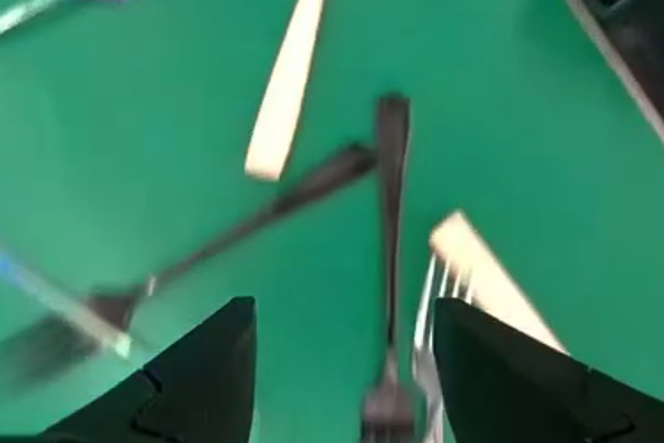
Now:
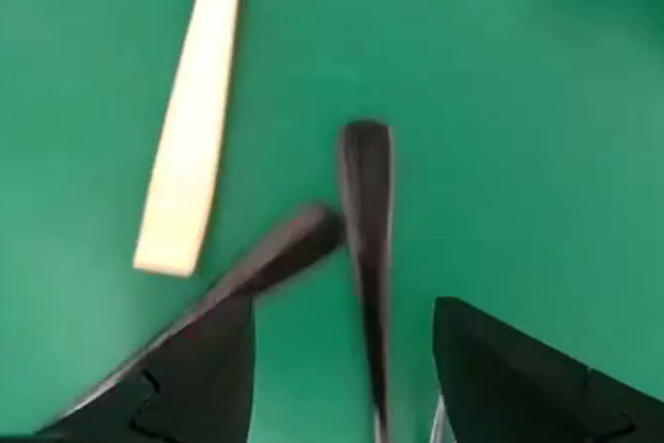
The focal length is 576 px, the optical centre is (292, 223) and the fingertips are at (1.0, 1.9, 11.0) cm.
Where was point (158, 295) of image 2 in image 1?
[254, 193]
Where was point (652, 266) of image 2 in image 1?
[576, 204]
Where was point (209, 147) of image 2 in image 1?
[297, 100]
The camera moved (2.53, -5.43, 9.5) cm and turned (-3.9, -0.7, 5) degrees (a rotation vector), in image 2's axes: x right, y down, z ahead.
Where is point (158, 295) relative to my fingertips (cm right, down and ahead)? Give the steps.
Match in image 1: (254, 193)
Lens distortion: small
Without the rotation = (254, 193) rotated by (3.9, 0.7, -5) degrees = (257, 157)
Parallax in y = 157 - 295 = -138 px
Pixels from centre = 157 - 223 = -66 px
Depth = (focal length * move down - pixels from centre * move ahead) / parallax = (576 * (-5.43) - (-66) * 9.5) / (-138) = (-3127.68 - (-627)) / (-138) = -2500.68 / (-138) = 18.1 cm
Right of the camera = (x - centre x) * depth / focal length = (158 - 292) * 18.1 / 576 = -4.2 cm
Down from the camera = (y - centre y) * depth / focal length = (295 - 223) * 18.1 / 576 = 2.3 cm
From the fingertips = (right, down, depth) - fingertips = (-4.2, 2.3, 18.1) - (1.0, 1.9, 11.0) = (-5.2, 0.4, 7.1) cm
If I closed now, would that point be between the fingertips? no
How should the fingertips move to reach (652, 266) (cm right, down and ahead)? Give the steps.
Match in image 1: (576, 204)
Lens distortion: small
Without the rotation = (576, 204) rotated by (3.9, 0.7, -5) degrees = (582, 139)
Parallax in y = 139 - 266 = -127 px
Pixels from centre = 139 - 223 = -84 px
Depth = (focal length * move down - pixels from centre * move ahead) / parallax = (576 * (-5.43) - (-84) * 9.5) / (-127) = (-3127.68 - (-798)) / (-127) = -2329.68 / (-127) = 18.3 cm
Right of the camera: about 11.6 cm
Down from the camera: about 1.4 cm
From the fingertips = (right, down, depth) - fingertips = (11.6, 1.4, 18.3) - (1.0, 1.9, 11.0) = (10.6, -0.5, 7.3) cm
If I closed now, would that point be between the fingertips? no
